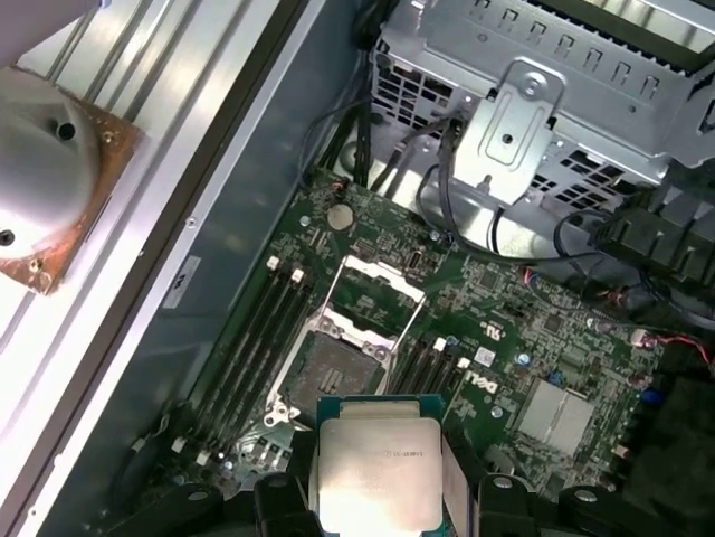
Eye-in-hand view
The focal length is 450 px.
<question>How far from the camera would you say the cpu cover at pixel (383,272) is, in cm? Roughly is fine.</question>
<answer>29 cm</answer>
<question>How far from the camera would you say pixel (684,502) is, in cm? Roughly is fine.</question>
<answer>26 cm</answer>
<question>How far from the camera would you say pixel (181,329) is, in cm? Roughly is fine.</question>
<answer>26 cm</answer>
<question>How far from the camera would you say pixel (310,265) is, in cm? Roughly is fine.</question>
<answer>34 cm</answer>
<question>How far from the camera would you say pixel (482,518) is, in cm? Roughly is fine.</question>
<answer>9 cm</answer>
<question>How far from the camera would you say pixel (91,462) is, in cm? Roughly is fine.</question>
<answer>23 cm</answer>
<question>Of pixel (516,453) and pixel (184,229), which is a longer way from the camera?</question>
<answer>pixel (516,453)</answer>
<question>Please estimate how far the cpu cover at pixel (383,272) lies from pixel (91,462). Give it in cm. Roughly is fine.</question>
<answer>20 cm</answer>
